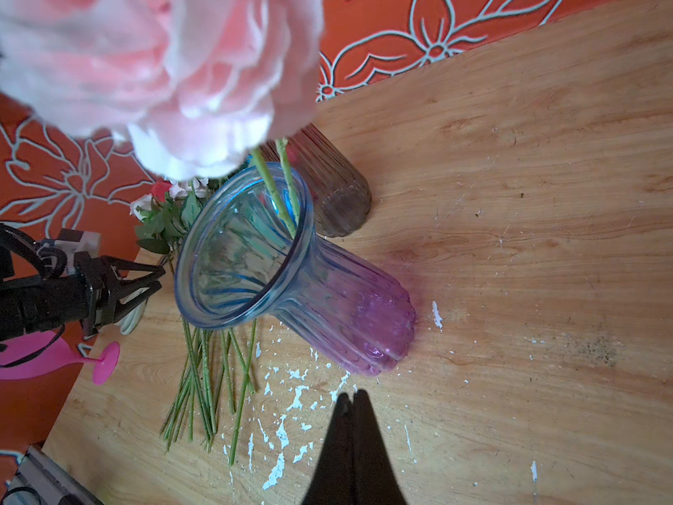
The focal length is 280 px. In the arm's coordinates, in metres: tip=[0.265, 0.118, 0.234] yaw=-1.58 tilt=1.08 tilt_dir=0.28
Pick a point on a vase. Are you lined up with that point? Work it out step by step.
Vase: pixel (249, 272)
Spot straight below the gripper: (461, 417)
Error right in the picture ~ -0.100 m
Error up in the picture ~ 0.083 m
Picture right, in the arm's axes = (cos(yaw), sin(yaw)) = (cos(-1.58), sin(-1.58)) = (-0.009, -1.000)
Picture up, in the arm's axes = (-sin(yaw), cos(yaw)) = (1.000, -0.009)
Move = error right * picture right + error up * picture up = -0.100 * (-0.009, -1.000) + 0.083 * (1.000, -0.009) = (0.084, 0.099) m
Goal = tip + move = (0.265, 0.118) + (0.084, 0.099) = (0.349, 0.217) m
Distance to move = sqrt(0.084**2 + 0.099**2) = 0.130 m
Lined up (within 0.02 m)? 0.130 >= 0.02, so no
